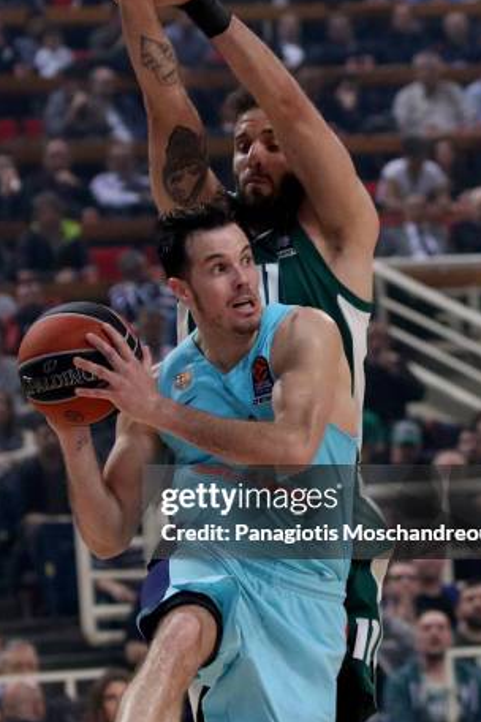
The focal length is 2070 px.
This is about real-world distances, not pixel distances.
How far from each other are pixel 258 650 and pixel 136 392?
772 mm

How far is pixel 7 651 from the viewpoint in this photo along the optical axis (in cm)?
1071

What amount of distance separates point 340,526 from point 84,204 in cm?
1070

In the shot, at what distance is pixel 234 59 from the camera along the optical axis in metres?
6.07

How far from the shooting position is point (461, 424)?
14.2 m

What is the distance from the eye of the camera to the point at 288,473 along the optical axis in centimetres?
565

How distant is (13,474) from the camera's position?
12.3m

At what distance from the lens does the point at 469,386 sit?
1569 cm

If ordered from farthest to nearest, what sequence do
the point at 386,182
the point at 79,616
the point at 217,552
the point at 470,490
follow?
the point at 386,182 > the point at 79,616 > the point at 470,490 > the point at 217,552

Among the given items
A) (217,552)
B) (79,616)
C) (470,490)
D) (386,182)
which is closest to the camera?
(217,552)

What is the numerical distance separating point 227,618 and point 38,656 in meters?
6.98

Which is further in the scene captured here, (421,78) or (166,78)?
(421,78)

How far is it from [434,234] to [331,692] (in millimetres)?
10474

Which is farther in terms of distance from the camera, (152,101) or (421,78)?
(421,78)

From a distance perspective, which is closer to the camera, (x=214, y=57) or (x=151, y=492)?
(x=151, y=492)

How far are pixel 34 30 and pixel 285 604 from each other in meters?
13.4

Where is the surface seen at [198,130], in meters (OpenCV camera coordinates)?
(-0.13, -0.73, 6.54)

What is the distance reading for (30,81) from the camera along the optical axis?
1786 centimetres

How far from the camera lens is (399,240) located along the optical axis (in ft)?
51.5

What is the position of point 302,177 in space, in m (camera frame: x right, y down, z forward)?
(0.18, -0.54, 6.07)

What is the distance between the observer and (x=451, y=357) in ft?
50.0

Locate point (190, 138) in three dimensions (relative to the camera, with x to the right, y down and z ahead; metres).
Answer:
(-0.16, -0.70, 6.50)

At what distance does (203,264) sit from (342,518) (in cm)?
82
